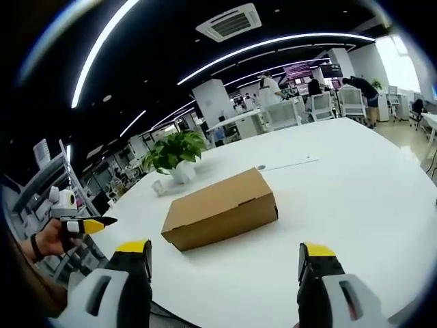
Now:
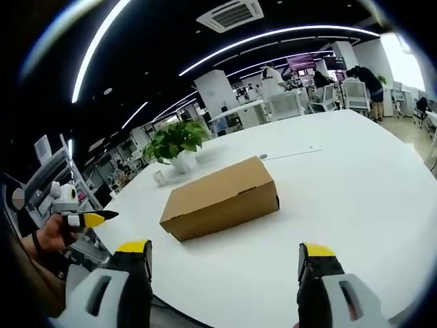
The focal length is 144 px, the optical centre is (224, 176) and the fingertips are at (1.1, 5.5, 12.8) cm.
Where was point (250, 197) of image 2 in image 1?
[250, 208]
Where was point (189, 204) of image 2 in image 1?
[190, 215]
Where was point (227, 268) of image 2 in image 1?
[228, 276]
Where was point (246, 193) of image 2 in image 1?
[246, 204]
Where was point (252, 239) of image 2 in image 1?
[252, 248]
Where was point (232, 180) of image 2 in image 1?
[232, 192]
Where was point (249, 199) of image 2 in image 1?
[249, 210]
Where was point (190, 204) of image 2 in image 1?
[191, 215]
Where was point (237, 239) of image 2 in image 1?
[237, 248]
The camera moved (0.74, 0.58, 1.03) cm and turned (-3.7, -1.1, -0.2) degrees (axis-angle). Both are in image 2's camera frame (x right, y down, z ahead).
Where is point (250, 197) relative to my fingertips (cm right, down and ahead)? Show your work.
Same point in image 1: (250, 208)
Lens distortion: small
Without the rotation = (250, 208) rotated by (3.7, 1.1, 0.2) degrees = (252, 199)
Parallax in x = 252 - 250 = 2 px, too small to triangulate
Depth by eye ≈ 30.3 cm
Right of the camera ≈ 5.6 cm
Down from the camera ≈ 4.5 cm
Offset = (right, down, depth) - fingertips = (5.6, 4.5, 30.3) - (1.1, 5.5, 12.8) = (4.5, -1.0, 17.5) cm
Would closing now pinch that exact spot? no
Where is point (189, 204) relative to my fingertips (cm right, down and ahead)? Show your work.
Same point in image 1: (190, 215)
Lens distortion: small
Without the rotation = (190, 215) rotated by (3.7, 1.1, 0.2) degrees = (193, 205)
Parallax in x = 193 - 189 = 4 px, too small to triangulate
Depth by eye ≈ 34.4 cm
Right of the camera ≈ -8.7 cm
Down from the camera ≈ 7.1 cm
Offset = (right, down, depth) - fingertips = (-8.7, 7.1, 34.4) - (1.1, 5.5, 12.8) = (-9.8, 1.6, 21.6) cm
Would closing now pinch that exact spot? no
